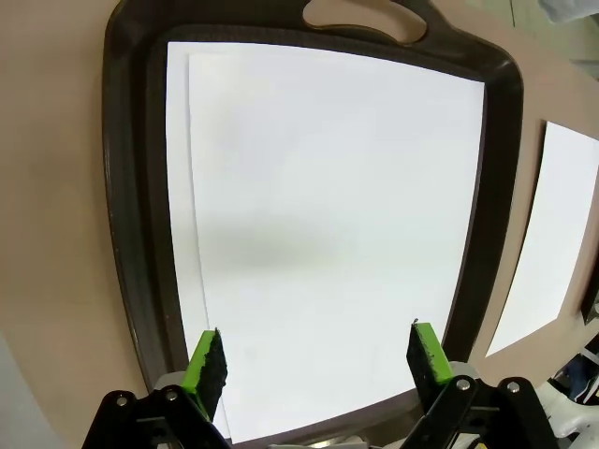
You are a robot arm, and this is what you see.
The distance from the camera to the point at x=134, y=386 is 207 mm.
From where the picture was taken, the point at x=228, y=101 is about 168 mm away.
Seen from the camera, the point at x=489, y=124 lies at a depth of 237 mm.
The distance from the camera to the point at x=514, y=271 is 333 mm.
